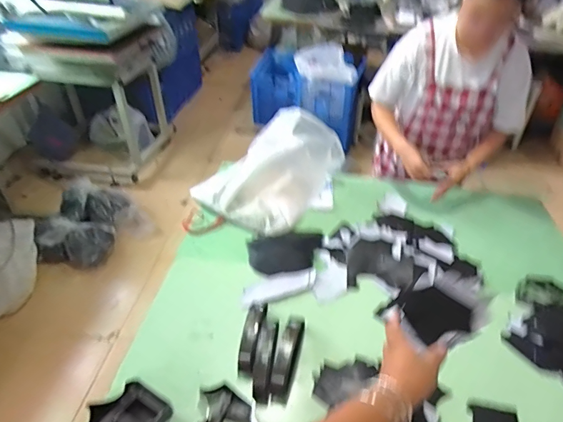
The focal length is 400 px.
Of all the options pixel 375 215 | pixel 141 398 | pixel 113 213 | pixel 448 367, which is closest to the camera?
pixel 141 398

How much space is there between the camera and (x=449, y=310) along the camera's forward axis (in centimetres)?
65.2

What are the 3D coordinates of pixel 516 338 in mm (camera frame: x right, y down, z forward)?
(577, 314, 916)

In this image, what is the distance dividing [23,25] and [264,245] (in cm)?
164.7

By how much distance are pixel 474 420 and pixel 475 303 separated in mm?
297

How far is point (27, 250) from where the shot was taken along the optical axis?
5.938 ft

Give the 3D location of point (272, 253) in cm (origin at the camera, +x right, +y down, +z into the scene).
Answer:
(-2.1, 12.1, 114.4)

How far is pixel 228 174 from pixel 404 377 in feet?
3.164

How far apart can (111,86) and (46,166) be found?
66.2 cm

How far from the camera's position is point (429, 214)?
1.313 meters

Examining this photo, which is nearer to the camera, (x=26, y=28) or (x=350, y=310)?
(x=350, y=310)

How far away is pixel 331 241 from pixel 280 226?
0.515ft

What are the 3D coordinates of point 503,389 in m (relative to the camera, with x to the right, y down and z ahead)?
(0.491, 0.396, 0.822)

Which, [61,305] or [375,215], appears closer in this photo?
[375,215]

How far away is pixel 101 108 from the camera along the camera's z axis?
2.667 metres

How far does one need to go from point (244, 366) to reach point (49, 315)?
1.321 meters

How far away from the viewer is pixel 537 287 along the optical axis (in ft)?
3.399

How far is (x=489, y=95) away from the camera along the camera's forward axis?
120.8 centimetres

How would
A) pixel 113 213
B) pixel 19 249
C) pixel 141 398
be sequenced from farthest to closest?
pixel 113 213, pixel 19 249, pixel 141 398

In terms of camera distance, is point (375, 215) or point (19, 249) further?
point (19, 249)

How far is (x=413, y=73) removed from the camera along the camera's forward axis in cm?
126.3

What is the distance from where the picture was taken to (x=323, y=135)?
1.362 m

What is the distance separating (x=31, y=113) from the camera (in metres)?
2.527
